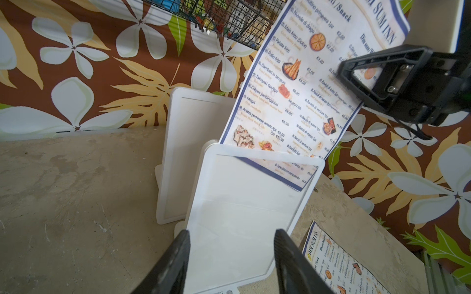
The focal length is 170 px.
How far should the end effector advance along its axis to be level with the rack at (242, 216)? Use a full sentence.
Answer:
The fingertips would draw even with the rack at (242, 216) after a forward move of 8.0 cm.
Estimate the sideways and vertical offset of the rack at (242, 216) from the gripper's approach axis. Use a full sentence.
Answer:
To line the gripper up with the rack at (242, 216) in its own frame, it should move 1.0 cm to the right and 7.5 cm down.
